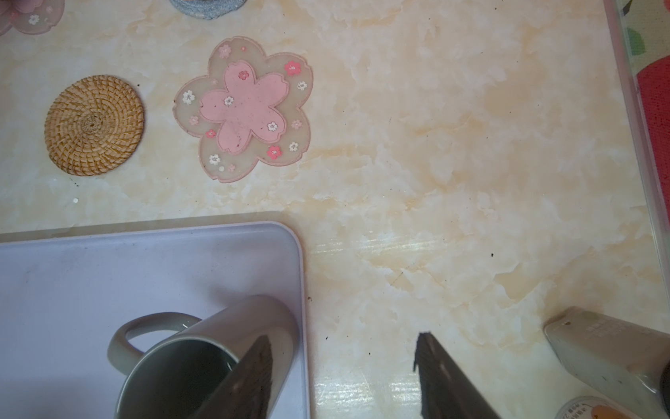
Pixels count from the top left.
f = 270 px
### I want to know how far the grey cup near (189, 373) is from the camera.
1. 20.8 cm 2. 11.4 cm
1

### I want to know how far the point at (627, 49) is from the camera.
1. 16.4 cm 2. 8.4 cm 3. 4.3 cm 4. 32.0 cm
4

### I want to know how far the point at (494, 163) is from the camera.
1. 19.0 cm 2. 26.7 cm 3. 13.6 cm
2

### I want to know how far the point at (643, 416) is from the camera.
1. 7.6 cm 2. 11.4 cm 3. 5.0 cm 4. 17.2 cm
4

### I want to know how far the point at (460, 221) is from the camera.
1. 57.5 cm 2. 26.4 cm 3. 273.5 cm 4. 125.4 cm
2

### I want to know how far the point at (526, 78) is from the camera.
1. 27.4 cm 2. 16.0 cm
1

